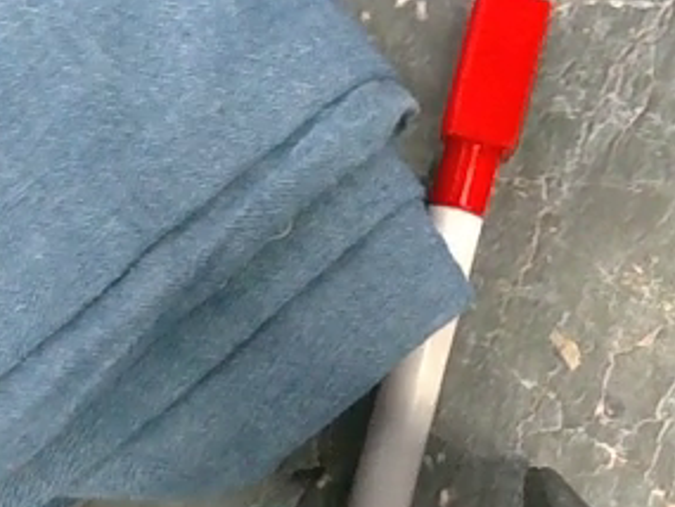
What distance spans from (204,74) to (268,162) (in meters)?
0.01

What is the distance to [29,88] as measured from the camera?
0.13 m

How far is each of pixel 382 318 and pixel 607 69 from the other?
0.194 ft

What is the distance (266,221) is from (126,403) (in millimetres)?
31

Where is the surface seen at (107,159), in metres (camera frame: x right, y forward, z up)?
(-0.030, 0.127, 0.012)

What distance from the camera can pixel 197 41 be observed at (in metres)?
0.13

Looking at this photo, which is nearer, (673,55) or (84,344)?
(84,344)

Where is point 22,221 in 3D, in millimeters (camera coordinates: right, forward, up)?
(-40, 126, 4)

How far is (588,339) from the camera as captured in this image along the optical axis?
0.487ft

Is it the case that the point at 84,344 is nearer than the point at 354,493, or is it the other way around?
the point at 84,344

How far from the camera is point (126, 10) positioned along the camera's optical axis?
131mm

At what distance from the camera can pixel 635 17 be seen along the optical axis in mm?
152

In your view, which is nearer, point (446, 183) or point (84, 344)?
point (84, 344)

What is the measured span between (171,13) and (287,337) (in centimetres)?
4.6

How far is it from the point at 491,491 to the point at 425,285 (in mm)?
42

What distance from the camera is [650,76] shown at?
0.15m

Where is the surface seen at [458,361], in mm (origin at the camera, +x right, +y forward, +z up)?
(20, 151, -18)

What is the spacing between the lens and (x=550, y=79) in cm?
15.3

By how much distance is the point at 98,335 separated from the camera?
121 millimetres

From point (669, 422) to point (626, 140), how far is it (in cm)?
4.7

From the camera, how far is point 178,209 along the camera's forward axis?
12.4 centimetres
